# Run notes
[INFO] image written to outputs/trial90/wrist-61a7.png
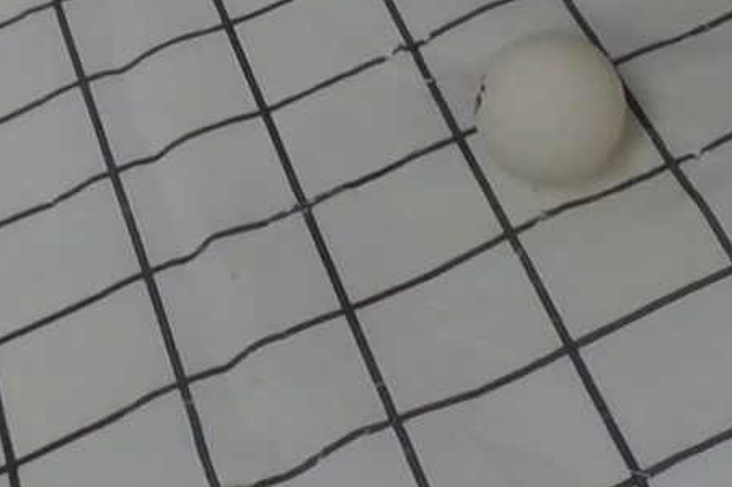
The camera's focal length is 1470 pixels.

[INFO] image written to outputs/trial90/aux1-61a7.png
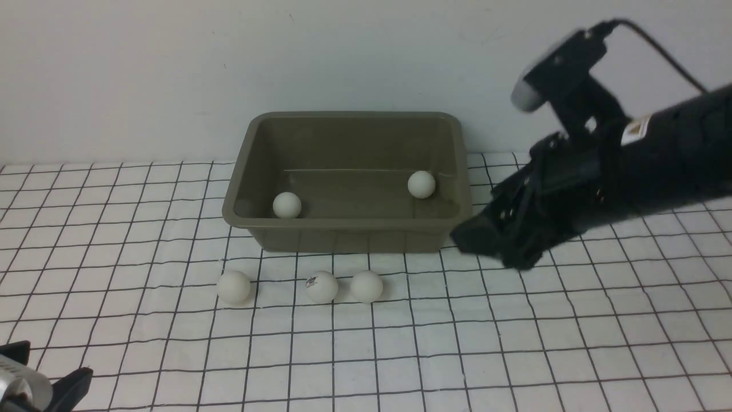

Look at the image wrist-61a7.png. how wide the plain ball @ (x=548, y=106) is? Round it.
roughly 4 centimeters

